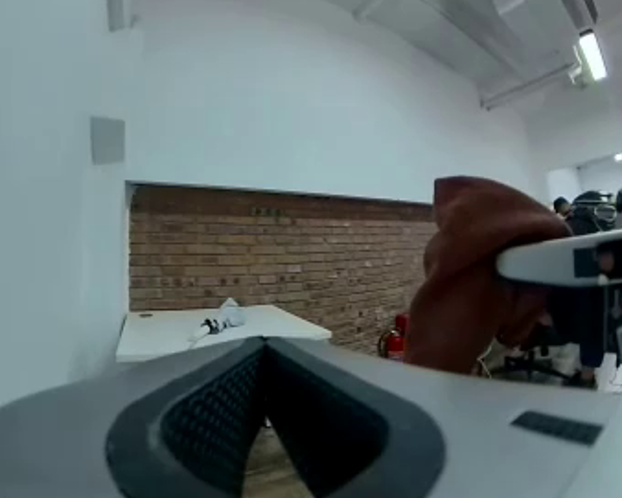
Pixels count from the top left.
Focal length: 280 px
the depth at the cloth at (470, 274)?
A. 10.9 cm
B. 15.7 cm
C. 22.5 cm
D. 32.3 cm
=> C
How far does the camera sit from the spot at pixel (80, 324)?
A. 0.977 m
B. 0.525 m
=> A
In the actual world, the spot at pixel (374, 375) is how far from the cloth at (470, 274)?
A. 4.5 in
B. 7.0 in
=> B
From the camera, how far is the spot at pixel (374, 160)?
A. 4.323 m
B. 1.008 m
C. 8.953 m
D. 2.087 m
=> D
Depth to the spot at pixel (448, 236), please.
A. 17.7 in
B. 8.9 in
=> B
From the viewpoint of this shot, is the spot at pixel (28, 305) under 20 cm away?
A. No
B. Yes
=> A
